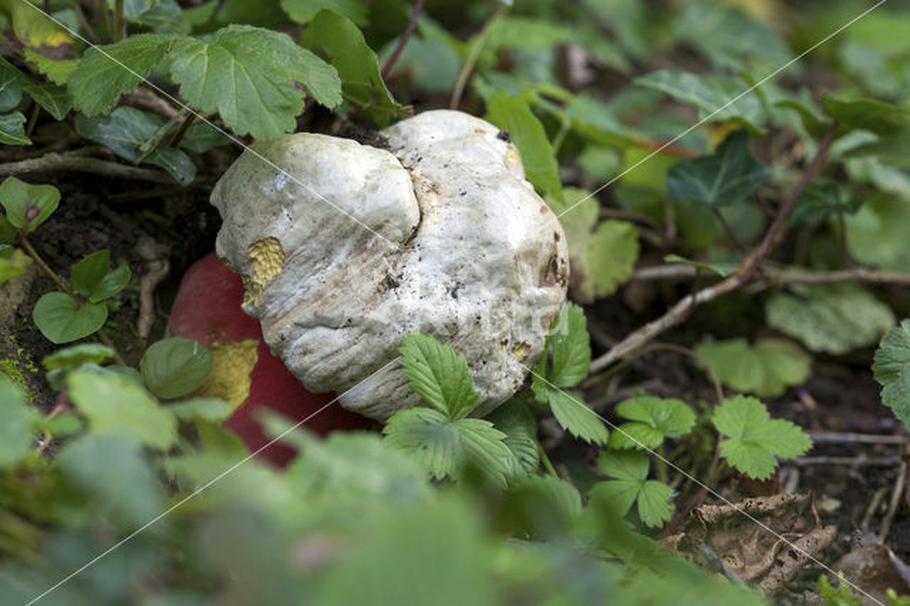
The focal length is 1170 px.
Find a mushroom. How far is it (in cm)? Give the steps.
Position in the image: (394, 256)
Opposite edges: (221, 231), (565, 282)
Span in pixels = sqrt((565 - 221)^2 + (282 - 231)^2) = 348 px
Actual span: about 12.4 cm
Depth = focal length * actual span / span in pixels = 1170 * 12.4 / 348 = 41.7 cm
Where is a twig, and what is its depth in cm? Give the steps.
Position in the image: (893, 501)
Opposite edges: (882, 542), (906, 460)
Span in pixels = sqrt((906 - 882)^2 + (542 - 460)^2) = 85 px
Actual span: about 3.7 cm
Depth = focal length * actual span / span in pixels = 1170 * 3.7 / 85 = 50.9 cm
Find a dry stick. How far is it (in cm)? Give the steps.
Position in the image: (721, 286)
Opposite edges: (590, 371), (835, 130)
Span in pixels = sqrt((835 - 590)^2 + (371 - 130)^2) = 344 px
Actual span: about 16.0 cm
Depth = focal length * actual span / span in pixels = 1170 * 16.0 / 344 = 54.4 cm
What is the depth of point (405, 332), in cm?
40.8
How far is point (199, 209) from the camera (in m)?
0.49
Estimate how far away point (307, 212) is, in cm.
41.0
